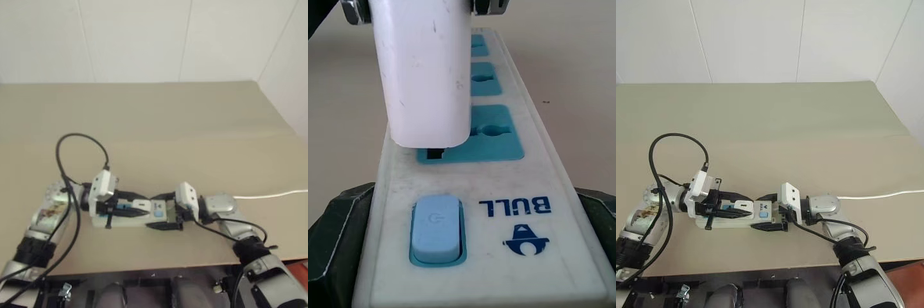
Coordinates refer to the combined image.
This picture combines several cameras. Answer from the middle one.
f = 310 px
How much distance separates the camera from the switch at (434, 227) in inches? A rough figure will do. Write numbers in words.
Three inches
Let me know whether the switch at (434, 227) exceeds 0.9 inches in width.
Nope
